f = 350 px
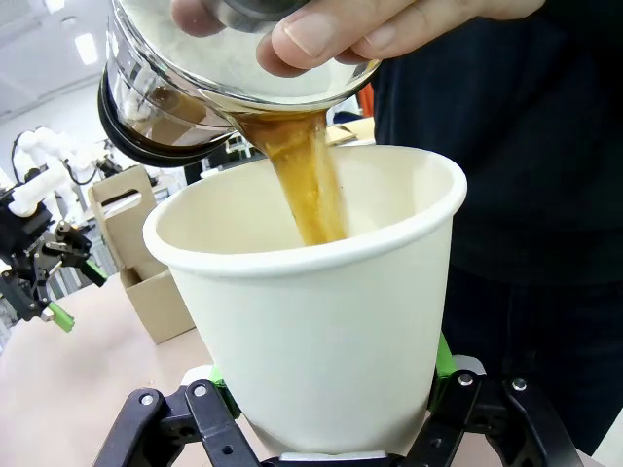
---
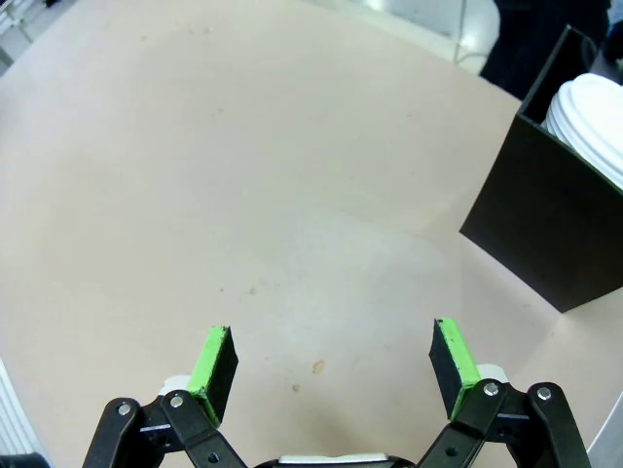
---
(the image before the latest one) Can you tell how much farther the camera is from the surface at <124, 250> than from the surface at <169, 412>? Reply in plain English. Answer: The surface at <124, 250> is farther from the camera than the surface at <169, 412> by 14.8 inches.
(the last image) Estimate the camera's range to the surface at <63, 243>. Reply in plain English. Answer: The surface at <63, 243> is at a depth of 13.0 inches.
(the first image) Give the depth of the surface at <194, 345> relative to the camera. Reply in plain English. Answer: The distance between the lens and the surface at <194, 345> is 16.3 inches.
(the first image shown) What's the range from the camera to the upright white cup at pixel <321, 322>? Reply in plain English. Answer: The photo places the upright white cup at pixel <321, 322> at a depth of 2.6 inches.
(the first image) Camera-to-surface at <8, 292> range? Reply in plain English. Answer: The surface at <8, 292> sits 11.4 inches from the camera.
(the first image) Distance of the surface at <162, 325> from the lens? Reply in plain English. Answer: The photo places the surface at <162, 325> at a depth of 17.2 inches.
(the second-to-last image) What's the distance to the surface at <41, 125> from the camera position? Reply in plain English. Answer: The distance from the camera to the surface at <41, 125> is 176.3 inches.
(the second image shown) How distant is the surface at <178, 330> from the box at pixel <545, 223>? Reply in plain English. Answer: The 3D distance between the box at pixel <545, 223> and the surface at <178, 330> comes to 10.8 inches.
